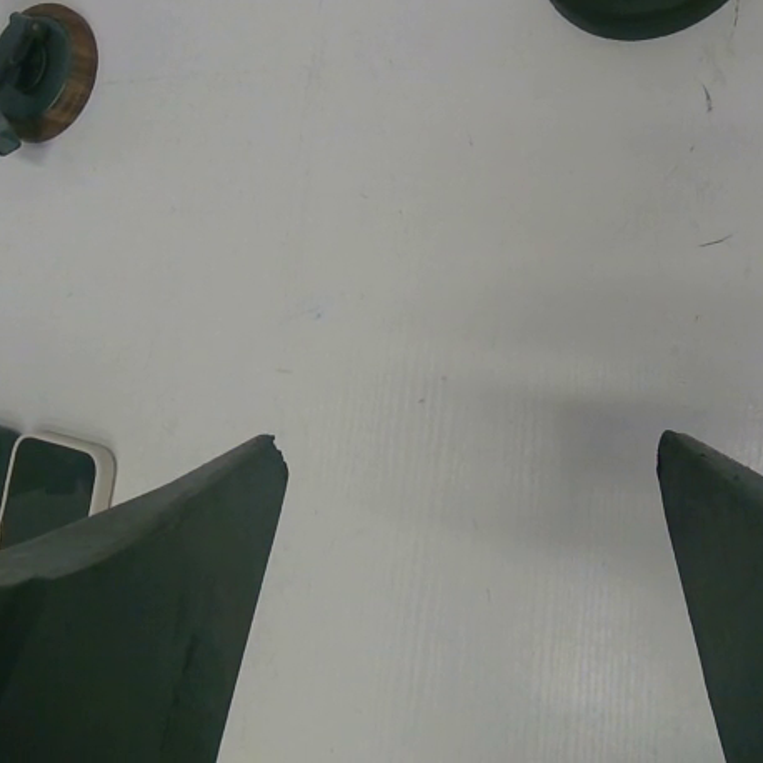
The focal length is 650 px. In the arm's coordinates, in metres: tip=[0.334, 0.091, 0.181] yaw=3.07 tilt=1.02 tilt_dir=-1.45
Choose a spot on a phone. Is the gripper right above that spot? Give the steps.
Phone: pixel (62, 478)
Spot straight below the gripper: (583, 443)
Offset right in the picture ≈ -0.314 m
Offset up in the picture ≈ -0.021 m
Picture right, in the arm's axes = (cos(yaw), sin(yaw)) = (cos(3.07), sin(3.07)) = (-0.997, 0.072)
Picture up, in the arm's axes = (-sin(yaw), cos(yaw)) = (-0.072, -0.997)
Move = offset right * picture right + offset up * picture up = -0.314 * (-0.997, 0.072) + (-0.021) * (-0.072, -0.997) = (0.315, -0.002) m
Goal = tip + move = (0.334, 0.091) + (0.315, -0.002) = (0.649, 0.089) m
Distance to move = sqrt(0.315^2 + (-0.002)^2) = 0.315 m
Lined up (within 0.02 m)? 0.315 >= 0.02, so no
